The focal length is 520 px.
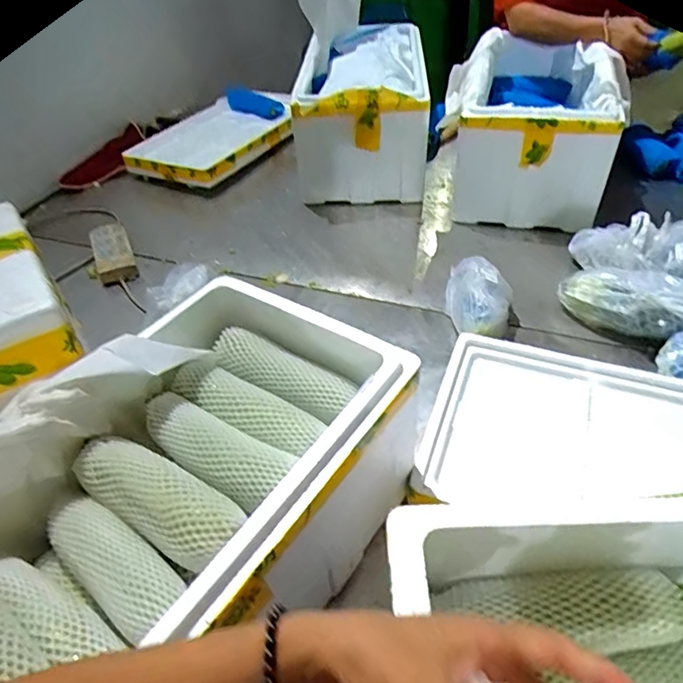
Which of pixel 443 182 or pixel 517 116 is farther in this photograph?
pixel 443 182

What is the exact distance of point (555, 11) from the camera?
1233 millimetres

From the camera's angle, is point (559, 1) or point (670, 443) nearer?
point (670, 443)

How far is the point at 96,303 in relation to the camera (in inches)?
38.14

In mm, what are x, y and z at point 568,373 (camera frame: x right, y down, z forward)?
(333, 47, 762)

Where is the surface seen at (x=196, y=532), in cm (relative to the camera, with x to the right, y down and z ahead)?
(-12.6, 16.6, 45.0)

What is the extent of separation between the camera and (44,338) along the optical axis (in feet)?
1.860

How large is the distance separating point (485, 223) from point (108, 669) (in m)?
1.050

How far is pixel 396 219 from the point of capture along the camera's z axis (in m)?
1.180

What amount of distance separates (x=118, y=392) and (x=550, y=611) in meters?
0.444

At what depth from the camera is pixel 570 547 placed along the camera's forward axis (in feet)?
1.339

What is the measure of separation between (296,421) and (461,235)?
0.691 m

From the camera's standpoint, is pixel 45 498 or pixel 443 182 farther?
pixel 443 182

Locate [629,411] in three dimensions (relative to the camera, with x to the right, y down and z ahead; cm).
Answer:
(39.6, 9.6, 71.4)

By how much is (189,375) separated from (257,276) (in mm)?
434

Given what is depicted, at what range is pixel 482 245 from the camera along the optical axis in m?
1.056

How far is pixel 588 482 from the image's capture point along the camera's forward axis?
0.657 m

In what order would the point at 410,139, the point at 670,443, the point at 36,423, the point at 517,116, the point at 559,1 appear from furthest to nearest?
the point at 559,1 > the point at 410,139 > the point at 517,116 > the point at 670,443 > the point at 36,423

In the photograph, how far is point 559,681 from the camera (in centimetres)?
41.5

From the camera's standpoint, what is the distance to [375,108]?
105.8 centimetres

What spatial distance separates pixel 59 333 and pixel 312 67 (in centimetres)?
89.8

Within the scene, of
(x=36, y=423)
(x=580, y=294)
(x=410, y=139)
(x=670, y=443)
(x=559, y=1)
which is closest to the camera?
(x=36, y=423)

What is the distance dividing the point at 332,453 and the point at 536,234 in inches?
32.36
